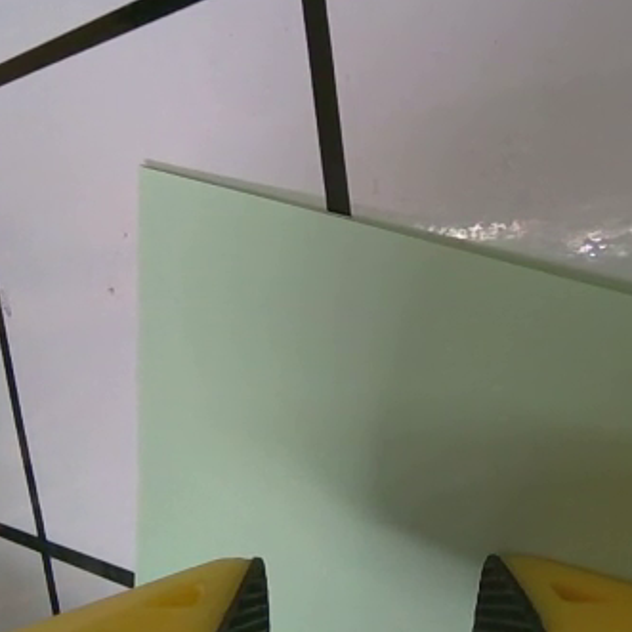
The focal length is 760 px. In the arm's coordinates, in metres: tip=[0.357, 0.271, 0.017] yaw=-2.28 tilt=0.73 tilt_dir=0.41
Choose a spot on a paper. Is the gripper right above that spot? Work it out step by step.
Paper: at (422, 422)
Where the gripper would land: (422, 565)
Offset right in the image ~ 0.000 m
Offset up in the image ~ 0.020 m
Image right, in the arm's axes = (cos(yaw), sin(yaw)) = (cos(-2.28), sin(-2.28)) = (-0.651, -0.759)
Image up, in the arm's axes = (-sin(yaw), cos(yaw)) = (0.759, -0.651)
Move = offset right * image right + offset up * image up = 0.000 * (-0.651, -0.759) + 0.020 * (0.759, -0.651) = (0.015, -0.013) m
New position = tip + move = (0.357, 0.271) + (0.015, -0.013) = (0.372, 0.258) m
Length of the move = sqrt(0.015**2 + (-0.013)**2) = 0.01985 m
Lined up (within 0.02 m)? 0.01985 < 0.02, so yes
